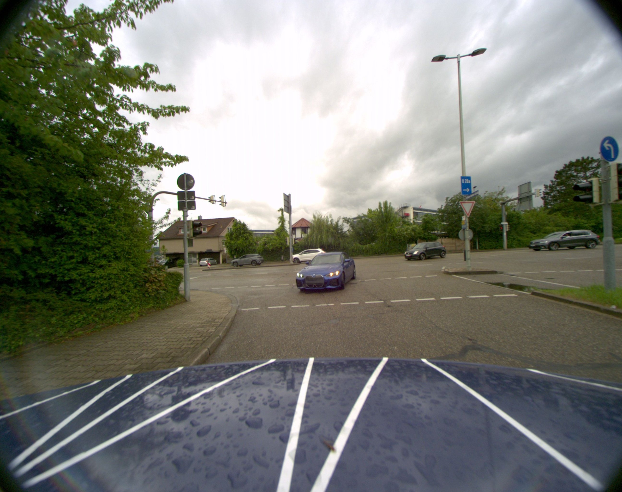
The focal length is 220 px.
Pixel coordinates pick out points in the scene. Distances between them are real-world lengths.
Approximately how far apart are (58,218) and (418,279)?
12016 mm

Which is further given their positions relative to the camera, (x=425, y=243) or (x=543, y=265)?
(x=425, y=243)

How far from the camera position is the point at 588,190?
5.07 m

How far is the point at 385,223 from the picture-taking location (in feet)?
105

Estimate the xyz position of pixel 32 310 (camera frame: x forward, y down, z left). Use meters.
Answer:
(3.48, 0.99, 4.45)

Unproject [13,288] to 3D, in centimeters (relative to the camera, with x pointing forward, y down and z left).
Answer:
(353, 65, 482)

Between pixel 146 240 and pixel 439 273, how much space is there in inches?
519

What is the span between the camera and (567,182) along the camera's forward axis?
36.6 m

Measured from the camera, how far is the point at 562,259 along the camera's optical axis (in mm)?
14712

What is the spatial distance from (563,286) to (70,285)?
1359cm

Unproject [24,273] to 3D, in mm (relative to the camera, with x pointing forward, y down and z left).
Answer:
(3765, 434, 4958)

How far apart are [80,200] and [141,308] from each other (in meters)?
2.72

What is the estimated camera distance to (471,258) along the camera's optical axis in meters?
18.9

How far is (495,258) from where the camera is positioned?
17.3 metres

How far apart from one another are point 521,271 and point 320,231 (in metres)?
25.2

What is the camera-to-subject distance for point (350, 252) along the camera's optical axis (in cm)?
3408

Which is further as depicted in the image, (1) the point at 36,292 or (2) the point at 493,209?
(2) the point at 493,209

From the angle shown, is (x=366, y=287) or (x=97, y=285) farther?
(x=366, y=287)

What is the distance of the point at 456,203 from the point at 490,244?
7.12 m

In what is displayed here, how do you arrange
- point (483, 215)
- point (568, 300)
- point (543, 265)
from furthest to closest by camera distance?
1. point (483, 215)
2. point (543, 265)
3. point (568, 300)

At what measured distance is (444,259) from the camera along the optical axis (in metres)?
20.2

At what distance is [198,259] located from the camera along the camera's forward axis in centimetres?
4537

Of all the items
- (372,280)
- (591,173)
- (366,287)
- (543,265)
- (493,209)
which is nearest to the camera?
(366,287)
